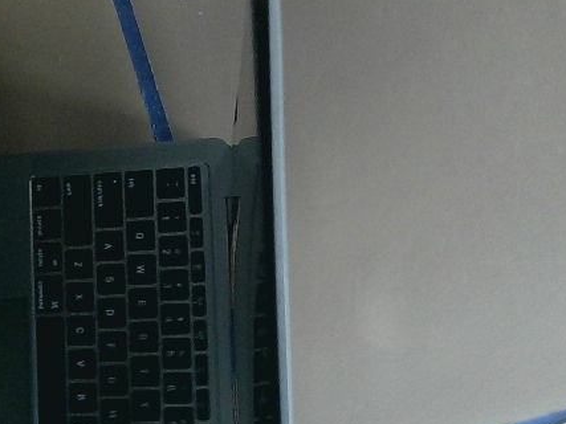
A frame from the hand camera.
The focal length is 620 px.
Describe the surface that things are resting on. Things are resting on a plain, dull brownish-grey surface with blue tape-like strips on it.
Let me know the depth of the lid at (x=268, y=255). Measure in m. 0.156 m
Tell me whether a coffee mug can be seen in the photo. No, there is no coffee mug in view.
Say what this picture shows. A dark laptop with black keys is seen sideways from above, with its keyboard on the left and a plain brownish-grey area filling the right, beyond a pale edge.
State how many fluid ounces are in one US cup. 8 fluid ounces
